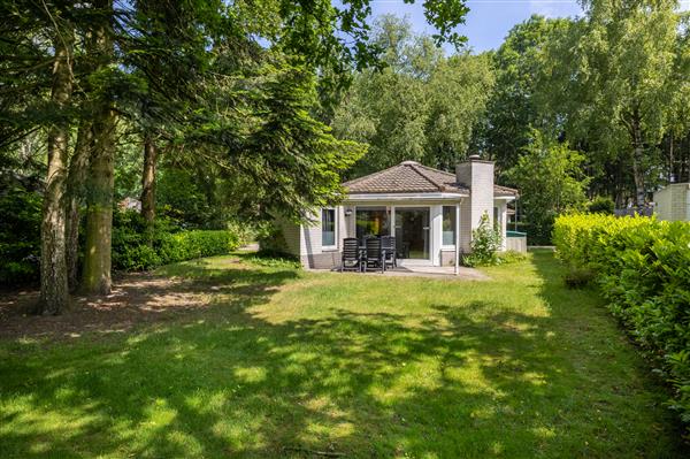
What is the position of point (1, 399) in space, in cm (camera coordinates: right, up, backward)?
(-388, -192, -459)

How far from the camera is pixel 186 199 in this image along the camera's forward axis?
71.3 feet

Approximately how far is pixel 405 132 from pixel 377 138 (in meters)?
2.64

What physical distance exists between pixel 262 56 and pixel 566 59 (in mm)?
22784

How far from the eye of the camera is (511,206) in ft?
133

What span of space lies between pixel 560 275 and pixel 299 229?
942 centimetres

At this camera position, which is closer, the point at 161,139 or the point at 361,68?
the point at 361,68

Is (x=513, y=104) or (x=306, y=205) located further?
(x=513, y=104)

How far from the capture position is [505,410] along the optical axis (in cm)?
441

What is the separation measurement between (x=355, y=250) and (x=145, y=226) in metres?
7.62

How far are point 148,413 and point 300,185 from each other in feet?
22.2

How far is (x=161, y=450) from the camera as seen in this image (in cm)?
368

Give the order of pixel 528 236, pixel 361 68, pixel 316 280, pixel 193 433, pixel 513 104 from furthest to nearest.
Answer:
pixel 513 104, pixel 528 236, pixel 316 280, pixel 361 68, pixel 193 433

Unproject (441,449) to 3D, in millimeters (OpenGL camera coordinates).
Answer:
(876, -2003, -3703)

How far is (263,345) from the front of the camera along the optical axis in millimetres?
6547

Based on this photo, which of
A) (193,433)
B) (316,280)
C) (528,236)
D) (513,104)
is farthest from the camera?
(513,104)

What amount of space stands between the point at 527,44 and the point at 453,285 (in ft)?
142

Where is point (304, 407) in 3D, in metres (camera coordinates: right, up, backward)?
(-0.45, -1.98, -4.50)

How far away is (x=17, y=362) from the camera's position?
18.9 ft

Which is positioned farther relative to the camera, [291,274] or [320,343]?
[291,274]

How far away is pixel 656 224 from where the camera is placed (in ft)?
23.4

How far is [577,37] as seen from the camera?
24812mm

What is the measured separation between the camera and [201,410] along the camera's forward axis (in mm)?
4387
